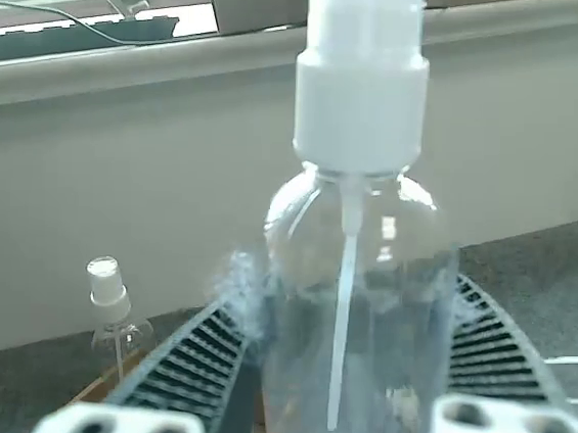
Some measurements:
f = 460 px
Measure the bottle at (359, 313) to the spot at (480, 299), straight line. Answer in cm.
2.9 cm.

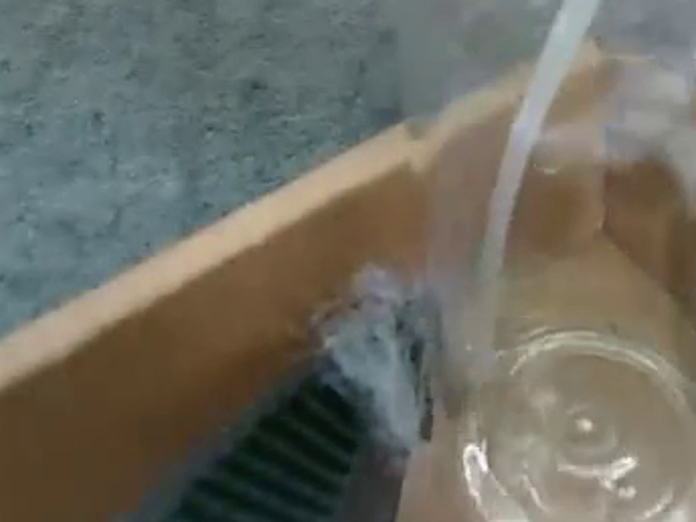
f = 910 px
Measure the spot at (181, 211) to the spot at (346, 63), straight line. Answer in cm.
4.7 cm.

